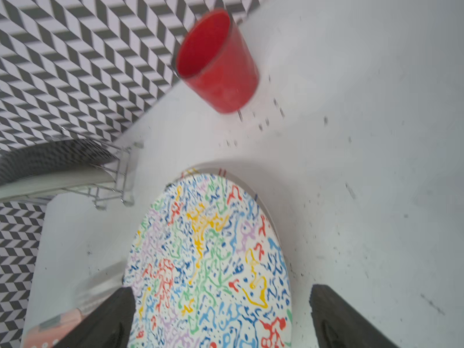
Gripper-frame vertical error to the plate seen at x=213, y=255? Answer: Down 0.076 m
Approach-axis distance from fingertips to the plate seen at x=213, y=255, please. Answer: 0.092 m
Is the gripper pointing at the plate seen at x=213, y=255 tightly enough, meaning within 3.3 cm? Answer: No
